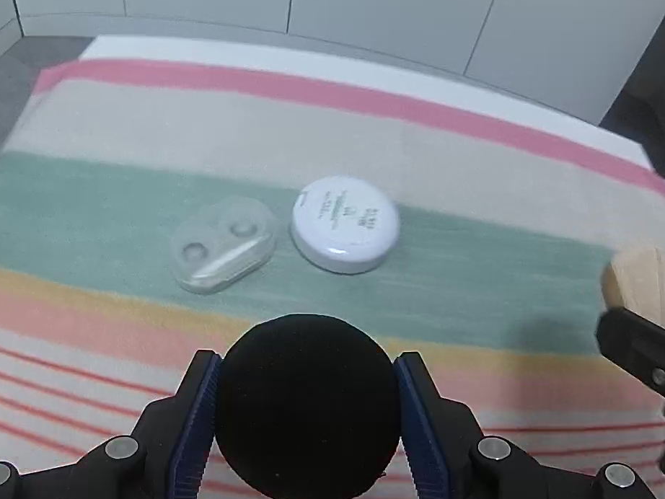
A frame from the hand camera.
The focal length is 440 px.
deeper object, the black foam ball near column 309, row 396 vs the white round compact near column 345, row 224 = white round compact
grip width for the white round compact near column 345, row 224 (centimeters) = 5.3
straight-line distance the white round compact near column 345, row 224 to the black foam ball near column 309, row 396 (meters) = 0.127
